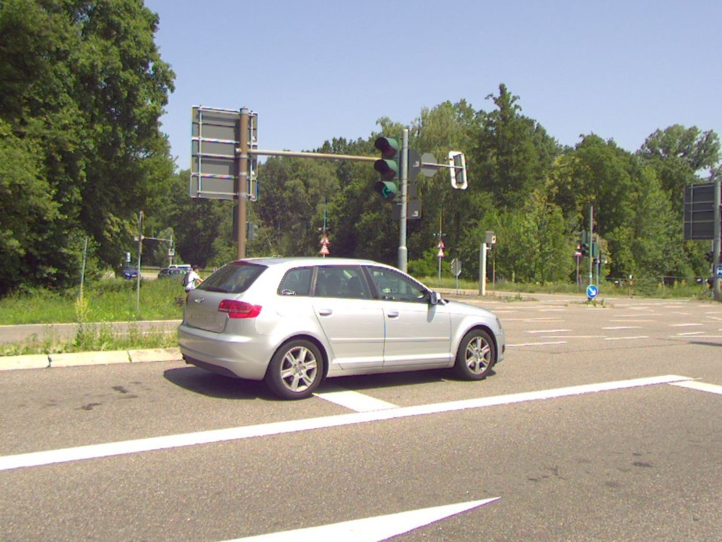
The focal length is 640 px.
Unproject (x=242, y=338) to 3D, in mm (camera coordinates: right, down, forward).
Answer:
(-1155, 631, 6112)

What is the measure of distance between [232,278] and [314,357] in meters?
1.27

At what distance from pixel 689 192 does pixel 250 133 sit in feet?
94.5

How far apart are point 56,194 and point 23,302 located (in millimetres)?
7548

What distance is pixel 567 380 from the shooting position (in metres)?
7.94

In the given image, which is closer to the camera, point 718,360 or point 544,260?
point 718,360

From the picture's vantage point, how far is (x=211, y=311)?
603 cm

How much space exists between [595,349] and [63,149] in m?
22.4

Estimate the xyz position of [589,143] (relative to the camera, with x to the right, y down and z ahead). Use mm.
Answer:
(27289, -14879, 81361)

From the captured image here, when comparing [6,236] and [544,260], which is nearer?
[6,236]

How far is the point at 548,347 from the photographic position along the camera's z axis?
10.8 m

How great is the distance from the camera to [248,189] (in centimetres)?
2132

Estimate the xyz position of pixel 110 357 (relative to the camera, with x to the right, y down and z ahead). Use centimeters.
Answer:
(-321, 107, 788)

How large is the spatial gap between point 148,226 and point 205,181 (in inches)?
560

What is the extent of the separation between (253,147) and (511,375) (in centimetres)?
1507

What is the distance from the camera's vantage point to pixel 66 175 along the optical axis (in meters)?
24.7

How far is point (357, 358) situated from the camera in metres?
6.98

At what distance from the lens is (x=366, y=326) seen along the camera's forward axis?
23.2 feet

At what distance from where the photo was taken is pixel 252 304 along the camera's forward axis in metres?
6.21

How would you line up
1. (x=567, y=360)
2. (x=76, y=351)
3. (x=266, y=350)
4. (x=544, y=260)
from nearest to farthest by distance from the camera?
(x=266, y=350) < (x=76, y=351) < (x=567, y=360) < (x=544, y=260)

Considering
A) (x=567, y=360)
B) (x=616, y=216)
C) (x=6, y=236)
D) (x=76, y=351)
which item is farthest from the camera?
(x=616, y=216)

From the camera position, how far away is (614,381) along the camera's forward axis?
314 inches

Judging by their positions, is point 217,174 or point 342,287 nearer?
point 342,287
